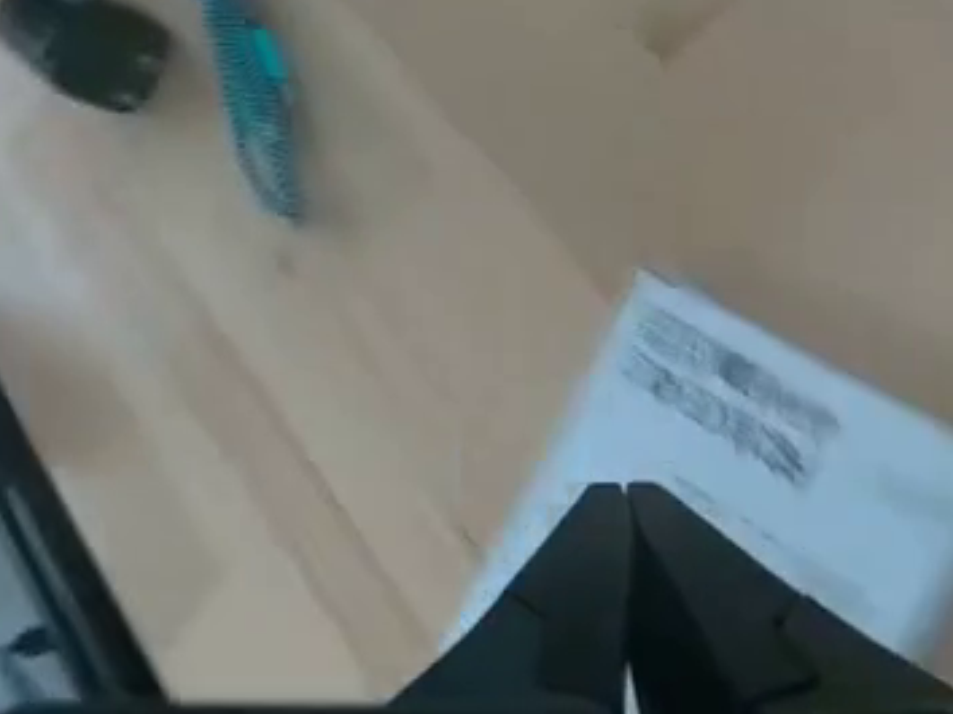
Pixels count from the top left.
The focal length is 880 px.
[INFO] distance, fingertips to the white printed card at (817, 464): 8.7 centimetres
